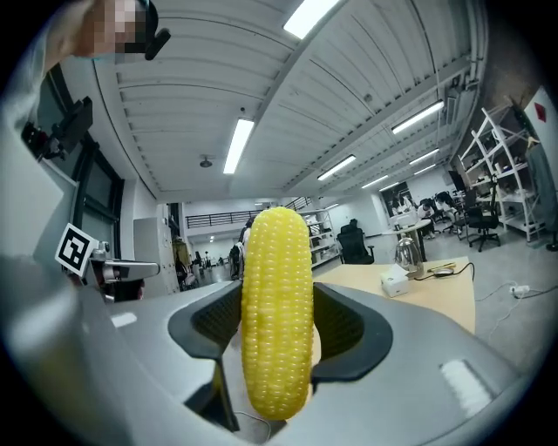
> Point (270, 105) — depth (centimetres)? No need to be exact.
130 cm
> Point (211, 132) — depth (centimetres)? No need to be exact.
165 cm
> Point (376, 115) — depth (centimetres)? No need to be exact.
173 cm
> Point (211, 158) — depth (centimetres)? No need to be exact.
221 cm
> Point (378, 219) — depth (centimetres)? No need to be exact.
432 cm
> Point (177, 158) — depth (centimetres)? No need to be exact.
188 cm
